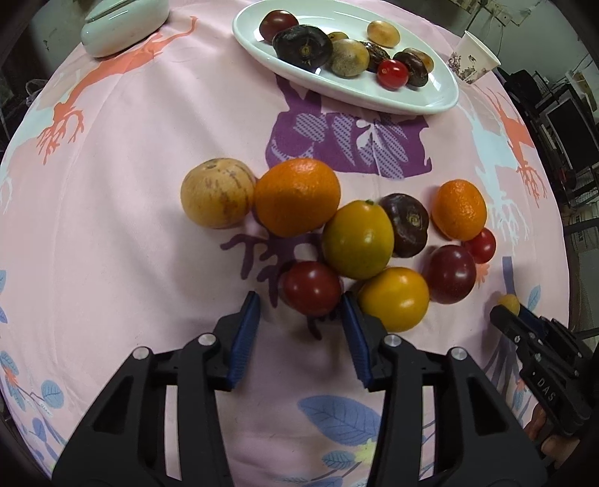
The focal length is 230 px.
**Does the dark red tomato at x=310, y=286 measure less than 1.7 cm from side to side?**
No.

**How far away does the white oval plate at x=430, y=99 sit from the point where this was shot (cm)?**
18.2

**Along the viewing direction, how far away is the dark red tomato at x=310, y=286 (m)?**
0.110

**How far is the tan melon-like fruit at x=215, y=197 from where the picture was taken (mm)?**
101

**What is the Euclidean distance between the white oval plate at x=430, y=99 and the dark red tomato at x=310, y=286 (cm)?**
22.7

